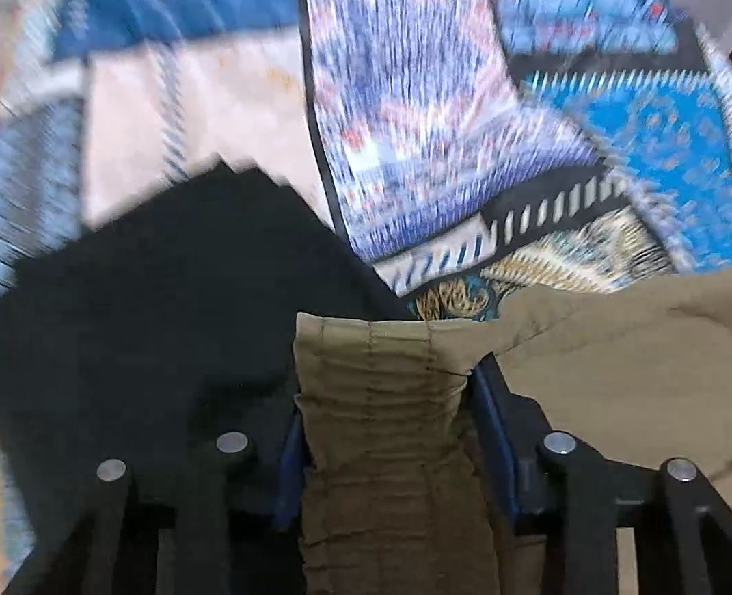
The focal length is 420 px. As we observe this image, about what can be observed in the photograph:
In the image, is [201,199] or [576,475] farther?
[201,199]

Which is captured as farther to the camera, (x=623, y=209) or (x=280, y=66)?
(x=280, y=66)

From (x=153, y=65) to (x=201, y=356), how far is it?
196 millimetres

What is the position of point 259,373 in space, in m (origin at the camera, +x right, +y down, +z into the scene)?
(-0.051, 0.037, 0.193)

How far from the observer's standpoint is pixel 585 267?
0.583 ft

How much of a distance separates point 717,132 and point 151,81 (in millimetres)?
470

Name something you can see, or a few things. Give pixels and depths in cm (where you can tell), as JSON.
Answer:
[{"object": "patchwork bedspread", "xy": [437, 90], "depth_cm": 27.4}, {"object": "bunched elastic waistband", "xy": [382, 364], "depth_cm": 10.4}, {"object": "folded black garment", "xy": [150, 323], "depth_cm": 19.6}, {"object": "olive-khaki pants", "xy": [655, 364]}]

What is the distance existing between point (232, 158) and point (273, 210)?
0.055 m

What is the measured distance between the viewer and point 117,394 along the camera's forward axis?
7.10 inches

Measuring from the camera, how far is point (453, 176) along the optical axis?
236 millimetres

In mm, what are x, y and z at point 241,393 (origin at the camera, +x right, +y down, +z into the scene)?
(-59, 46, 189)

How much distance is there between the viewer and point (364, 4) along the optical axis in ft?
0.855

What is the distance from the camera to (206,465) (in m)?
0.072

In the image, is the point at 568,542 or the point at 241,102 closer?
the point at 568,542

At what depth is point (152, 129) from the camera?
231mm

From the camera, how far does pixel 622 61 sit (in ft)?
0.903

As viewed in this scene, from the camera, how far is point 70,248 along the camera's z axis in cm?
19.6

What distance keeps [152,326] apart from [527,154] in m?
0.222
